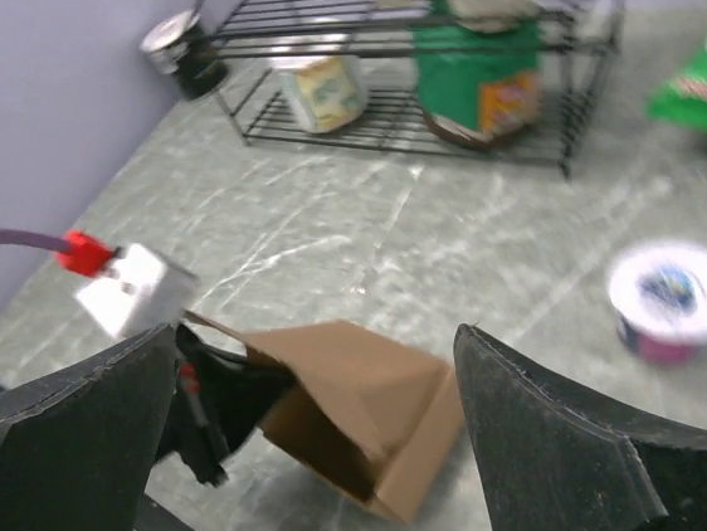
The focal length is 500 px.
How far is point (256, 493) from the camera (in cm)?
40.9
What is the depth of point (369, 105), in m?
0.644
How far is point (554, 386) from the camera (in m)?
0.094
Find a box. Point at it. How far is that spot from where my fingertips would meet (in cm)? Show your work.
Where the fingertips would meet: pixel (313, 336), depth: about 14.9 cm
Box: pixel (370, 417), depth: about 29.3 cm
Ahead = object depth - fingertip depth = 29.3 - 14.9 = 14.4 cm
Right of the fingertips: about 2.8 cm
Down from the fingertips: about 6.5 cm
Straight-line distance = sqrt(ahead^2 + right^2 + down^2) = sqrt(14.4^2 + 2.8^2 + 6.5^2) = 16.0 cm
